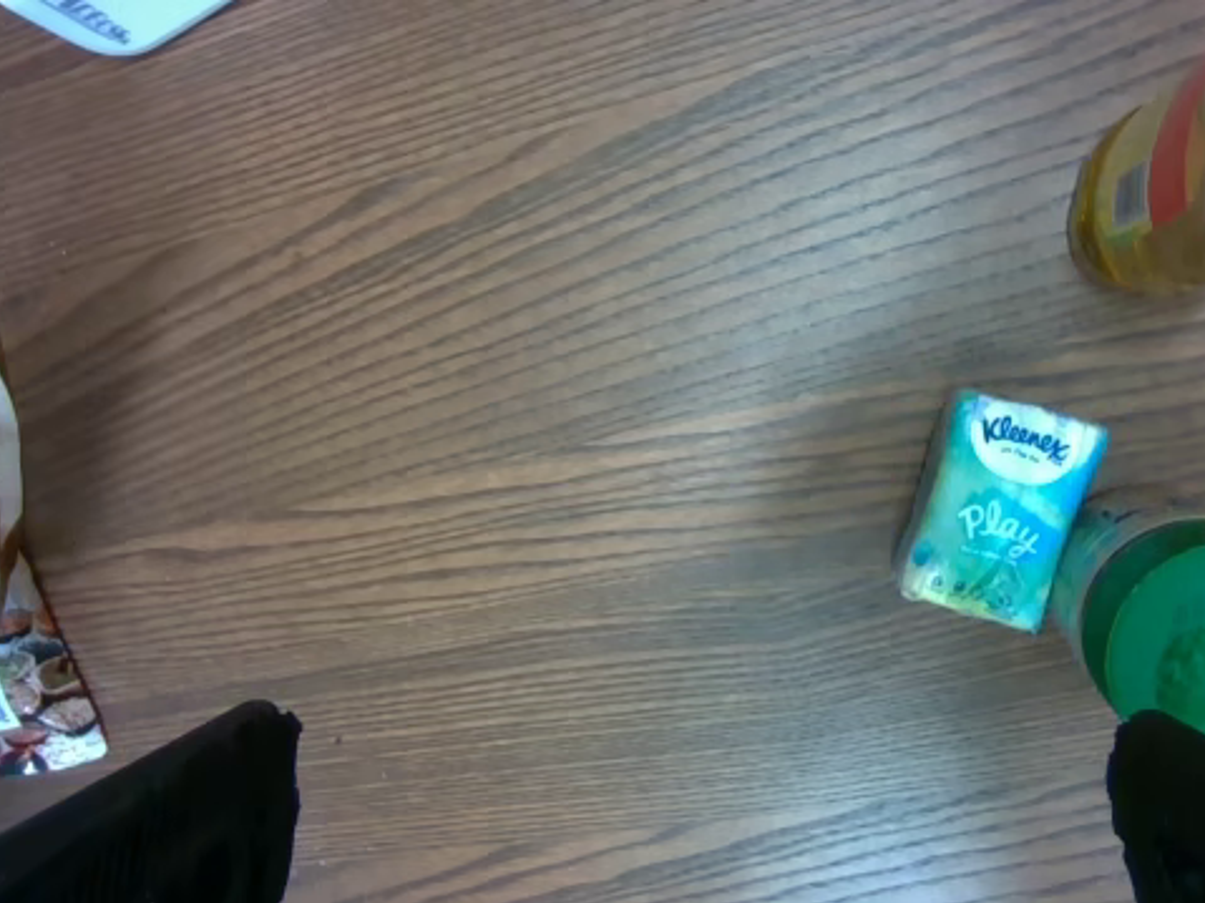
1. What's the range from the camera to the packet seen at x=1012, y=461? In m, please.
0.27 m
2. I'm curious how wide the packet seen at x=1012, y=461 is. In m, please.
0.05 m
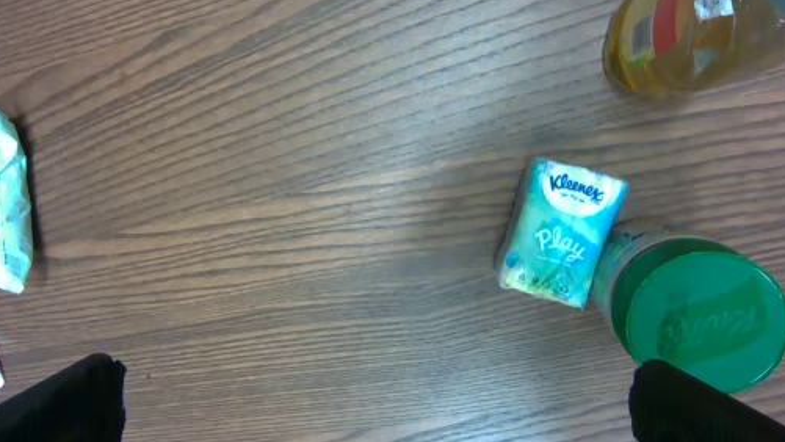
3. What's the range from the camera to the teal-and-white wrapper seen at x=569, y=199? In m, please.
0.27 m
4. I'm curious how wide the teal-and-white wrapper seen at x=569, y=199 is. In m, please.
0.05 m
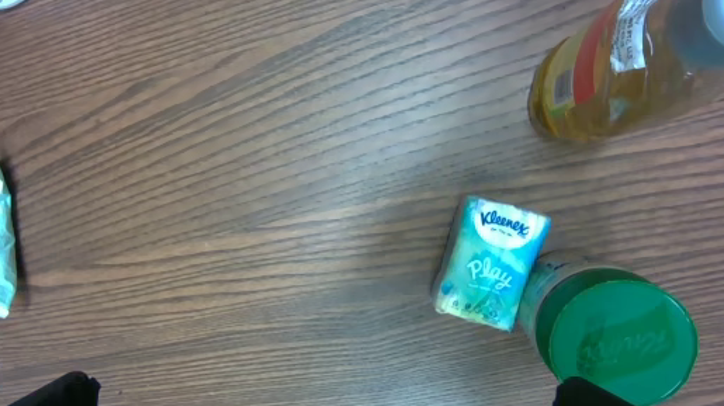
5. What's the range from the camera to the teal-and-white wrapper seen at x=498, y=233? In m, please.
0.27 m
